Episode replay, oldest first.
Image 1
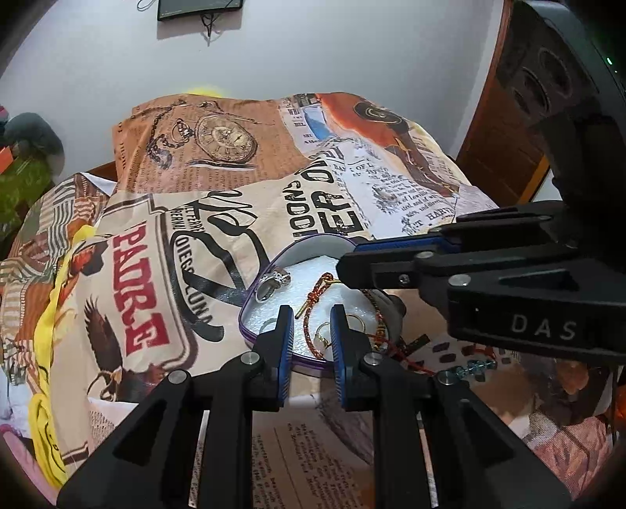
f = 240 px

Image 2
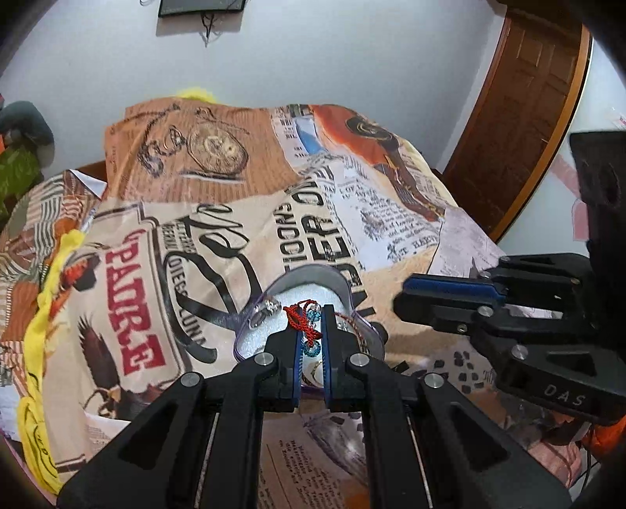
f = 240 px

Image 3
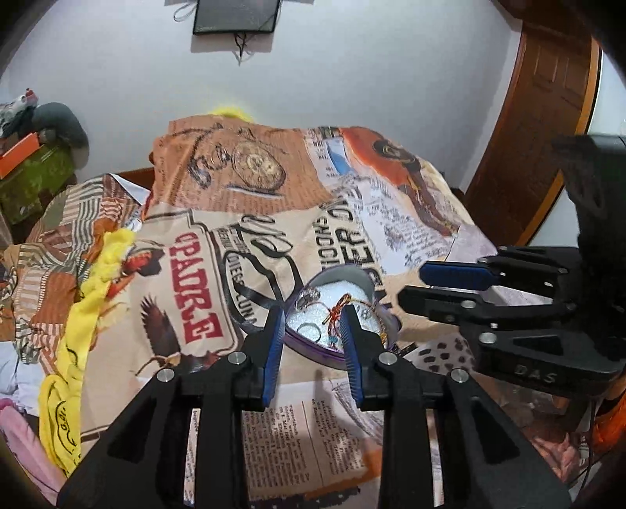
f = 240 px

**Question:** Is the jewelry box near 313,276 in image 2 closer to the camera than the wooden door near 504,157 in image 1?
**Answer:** Yes

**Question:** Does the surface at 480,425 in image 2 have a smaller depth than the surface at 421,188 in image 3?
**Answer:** Yes

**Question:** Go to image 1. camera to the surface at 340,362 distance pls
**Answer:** ~8.1 cm

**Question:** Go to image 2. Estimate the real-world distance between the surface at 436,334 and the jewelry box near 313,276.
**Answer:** ~11.2 cm

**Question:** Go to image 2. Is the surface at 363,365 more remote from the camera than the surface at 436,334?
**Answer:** No

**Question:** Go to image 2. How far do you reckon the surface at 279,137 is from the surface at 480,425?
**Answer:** ~63.0 cm

